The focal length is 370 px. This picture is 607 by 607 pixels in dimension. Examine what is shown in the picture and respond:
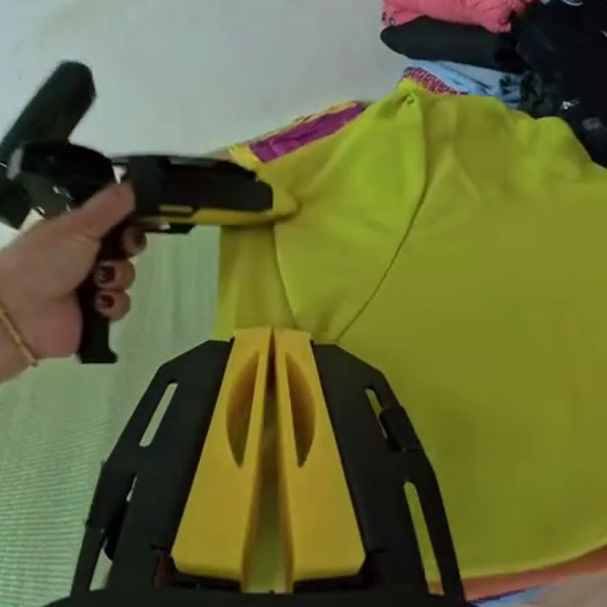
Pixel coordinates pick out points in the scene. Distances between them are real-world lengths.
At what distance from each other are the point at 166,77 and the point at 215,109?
0.490 ft

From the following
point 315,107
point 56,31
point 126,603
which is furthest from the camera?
point 315,107

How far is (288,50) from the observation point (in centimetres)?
82.1

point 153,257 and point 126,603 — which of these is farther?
point 153,257

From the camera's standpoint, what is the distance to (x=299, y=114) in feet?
3.127

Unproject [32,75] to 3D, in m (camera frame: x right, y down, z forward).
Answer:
(-0.648, -0.588, 0.687)

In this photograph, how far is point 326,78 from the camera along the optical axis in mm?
890

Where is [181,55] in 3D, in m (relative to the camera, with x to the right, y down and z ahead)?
(-0.278, -0.605, 0.772)

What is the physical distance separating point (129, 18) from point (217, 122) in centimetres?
35.2

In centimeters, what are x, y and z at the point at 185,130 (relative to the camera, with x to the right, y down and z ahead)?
(-30.2, -46.3, 91.2)

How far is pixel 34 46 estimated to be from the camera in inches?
25.06

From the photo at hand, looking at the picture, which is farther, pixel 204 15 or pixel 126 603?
pixel 204 15

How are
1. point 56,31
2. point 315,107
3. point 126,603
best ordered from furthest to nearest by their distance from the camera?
point 315,107
point 56,31
point 126,603

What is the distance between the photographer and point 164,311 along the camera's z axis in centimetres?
57.3

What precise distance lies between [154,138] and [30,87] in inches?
14.33

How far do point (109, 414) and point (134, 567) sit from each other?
0.480 m

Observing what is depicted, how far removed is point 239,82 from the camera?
2.805 ft

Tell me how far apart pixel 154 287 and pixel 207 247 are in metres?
0.121

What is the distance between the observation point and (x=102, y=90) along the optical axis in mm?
761

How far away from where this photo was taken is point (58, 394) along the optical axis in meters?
0.506

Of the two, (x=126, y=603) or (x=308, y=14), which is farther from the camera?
(x=308, y=14)

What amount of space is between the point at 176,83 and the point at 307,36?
341mm

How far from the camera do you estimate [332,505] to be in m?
0.066
